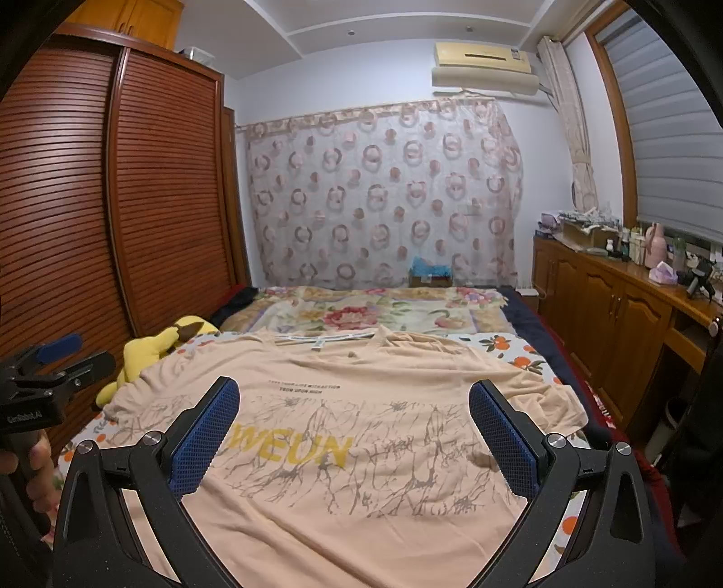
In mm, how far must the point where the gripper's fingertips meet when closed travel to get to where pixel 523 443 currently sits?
82

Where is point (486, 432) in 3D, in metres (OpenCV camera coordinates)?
(0.049, 0.049, 0.087)

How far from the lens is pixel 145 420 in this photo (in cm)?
29.1

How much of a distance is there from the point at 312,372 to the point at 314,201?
6.470 feet

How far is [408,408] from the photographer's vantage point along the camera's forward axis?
31.0 centimetres

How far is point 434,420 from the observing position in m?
0.285

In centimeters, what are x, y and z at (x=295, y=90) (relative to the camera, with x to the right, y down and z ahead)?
(-50.0, -177.5, 184.2)

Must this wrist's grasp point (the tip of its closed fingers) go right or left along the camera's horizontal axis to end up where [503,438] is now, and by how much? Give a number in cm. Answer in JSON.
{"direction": "right", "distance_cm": 4.8}

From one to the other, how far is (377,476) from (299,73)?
2676 millimetres

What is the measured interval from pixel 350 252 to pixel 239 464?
6.761ft

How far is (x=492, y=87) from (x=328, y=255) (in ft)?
6.489

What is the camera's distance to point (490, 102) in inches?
62.07

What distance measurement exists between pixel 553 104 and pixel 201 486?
112.28 inches

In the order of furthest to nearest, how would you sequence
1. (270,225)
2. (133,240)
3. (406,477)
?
(270,225) → (133,240) → (406,477)

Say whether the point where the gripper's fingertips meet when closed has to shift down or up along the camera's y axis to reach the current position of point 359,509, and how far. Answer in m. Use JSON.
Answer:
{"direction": "down", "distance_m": 0.145}

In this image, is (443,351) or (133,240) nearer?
(443,351)

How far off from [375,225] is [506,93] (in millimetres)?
1620

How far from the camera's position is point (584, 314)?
3.934ft

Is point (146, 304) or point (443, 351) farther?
point (146, 304)

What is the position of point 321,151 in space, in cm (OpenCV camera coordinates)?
(-26.4, -118.3, 199.0)

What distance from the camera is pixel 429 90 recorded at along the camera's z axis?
1663 mm

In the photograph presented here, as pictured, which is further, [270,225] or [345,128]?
[270,225]

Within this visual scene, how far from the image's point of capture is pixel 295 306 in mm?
1428

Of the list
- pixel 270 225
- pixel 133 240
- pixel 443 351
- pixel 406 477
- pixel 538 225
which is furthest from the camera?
pixel 270 225

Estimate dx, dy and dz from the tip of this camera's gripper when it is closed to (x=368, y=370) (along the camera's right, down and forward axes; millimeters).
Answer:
(19, 63, 258)

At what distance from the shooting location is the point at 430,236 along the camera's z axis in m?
2.069

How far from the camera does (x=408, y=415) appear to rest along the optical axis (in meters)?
0.299
